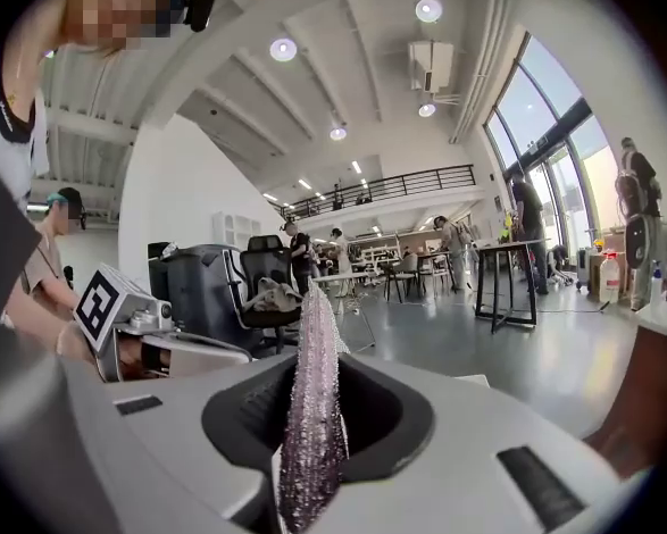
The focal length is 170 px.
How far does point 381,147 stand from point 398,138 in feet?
2.233

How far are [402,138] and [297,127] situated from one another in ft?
11.779

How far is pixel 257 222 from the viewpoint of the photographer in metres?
3.334

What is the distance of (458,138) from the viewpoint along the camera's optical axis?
424.6cm

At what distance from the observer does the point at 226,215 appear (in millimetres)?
2529

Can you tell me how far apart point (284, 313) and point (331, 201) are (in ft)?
17.750

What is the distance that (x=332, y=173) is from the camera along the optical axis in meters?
5.883

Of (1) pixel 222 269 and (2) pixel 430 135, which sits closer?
(1) pixel 222 269

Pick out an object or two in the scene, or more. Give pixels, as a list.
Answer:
- silvery scouring cloth (313, 411)

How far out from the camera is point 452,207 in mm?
4903

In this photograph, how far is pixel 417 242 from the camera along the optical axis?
5038 millimetres

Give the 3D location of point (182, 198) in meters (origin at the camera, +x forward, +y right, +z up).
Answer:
(1.879, -2.205, 1.009)

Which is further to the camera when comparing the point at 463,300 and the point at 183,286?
the point at 463,300

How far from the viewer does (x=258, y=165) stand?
6.009 m

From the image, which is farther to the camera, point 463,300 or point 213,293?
point 463,300

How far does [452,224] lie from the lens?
2.689 metres

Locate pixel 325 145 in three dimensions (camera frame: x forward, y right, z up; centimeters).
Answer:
(531.7, -24.6, 431.6)

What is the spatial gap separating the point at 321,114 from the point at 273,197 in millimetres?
3473
